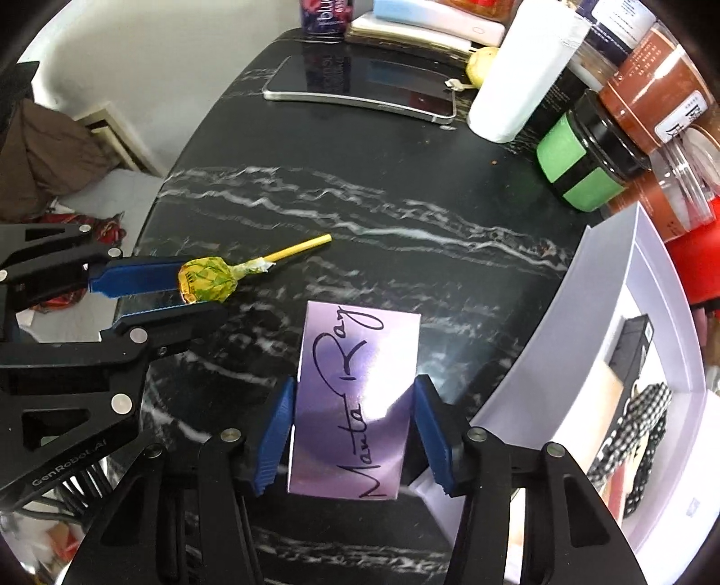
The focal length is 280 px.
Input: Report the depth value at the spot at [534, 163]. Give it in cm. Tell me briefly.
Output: The spot at [534, 163] sits 16 centimeters from the camera.
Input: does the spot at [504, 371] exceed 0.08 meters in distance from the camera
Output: yes
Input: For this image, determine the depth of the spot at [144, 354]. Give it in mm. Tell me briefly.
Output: From where the picture was taken, the spot at [144, 354] is about 75 millimeters away.
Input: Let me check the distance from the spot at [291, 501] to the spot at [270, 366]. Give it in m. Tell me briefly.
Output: Measured in 3D, the distance from the spot at [291, 501] to the spot at [270, 366] is 0.07 meters.
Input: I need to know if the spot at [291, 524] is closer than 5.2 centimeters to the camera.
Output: no
